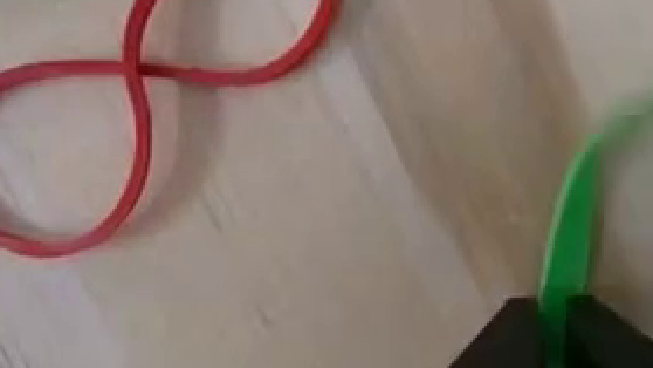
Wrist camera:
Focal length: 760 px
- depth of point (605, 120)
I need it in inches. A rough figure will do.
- Roughly 4 in.
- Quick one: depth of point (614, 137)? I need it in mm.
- Roughly 89 mm.
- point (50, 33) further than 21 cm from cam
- Nope.
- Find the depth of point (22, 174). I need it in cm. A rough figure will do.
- Roughly 11 cm.
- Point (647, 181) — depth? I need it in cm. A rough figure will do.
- Roughly 9 cm.
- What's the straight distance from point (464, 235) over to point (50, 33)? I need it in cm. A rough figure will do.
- Roughly 6 cm.
